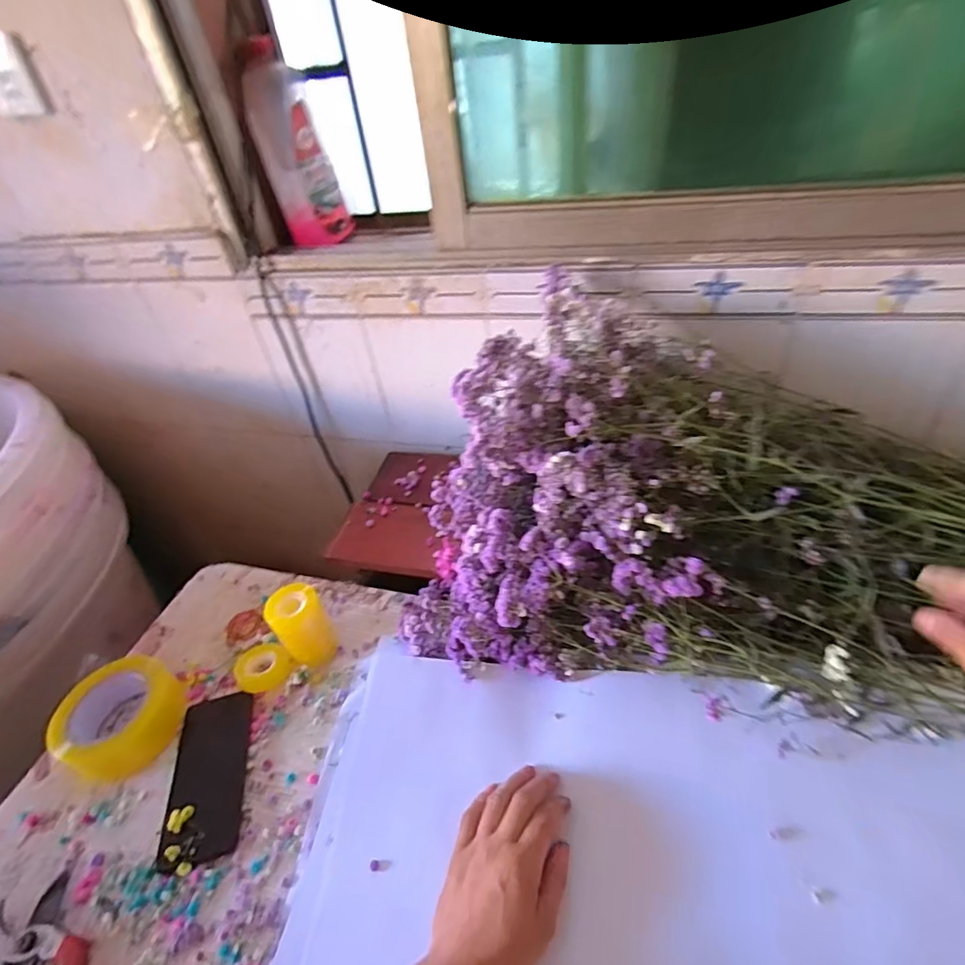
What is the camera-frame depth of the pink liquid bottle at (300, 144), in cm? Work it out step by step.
Opposite edges: (248, 38), (328, 246)
True span across the view ~ 35.9 cm
Span in the image = sqrt((328 - 248)**2 + (246 - 38)**2) = 223 px
Focal length ~ 520 px
Depth = focal length * true span / span in the image = 520 * 35.9 / 223 = 83.7 cm
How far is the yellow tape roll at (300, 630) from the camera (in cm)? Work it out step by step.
Opposite edges: (281, 586), (321, 666)
True span across the view ~ 10.6 cm
Span in the image = sqrt((321 - 281)**2 + (666 - 586)**2) = 89 px
Depth = focal length * true span / span in the image = 520 * 10.6 / 89 = 61.9 cm
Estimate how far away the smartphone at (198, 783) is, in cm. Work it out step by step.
Opposite edges: (226, 695), (193, 869)
True span across the view ~ 18.4 cm
Span in the image = sqrt((226 - 193)**2 + (869 - 695)**2) = 177 px
Depth = focal length * true span / span in the image = 520 * 18.4 / 177 = 54.1 cm
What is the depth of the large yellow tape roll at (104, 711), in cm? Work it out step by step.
Opposite edges: (165, 665), (69, 771)
True span across the view ~ 15.6 cm
Span in the image = sqrt((165 - 69)**2 + (771 - 665)**2) = 143 px
Depth = focal length * true span / span in the image = 520 * 15.6 / 143 = 56.7 cm
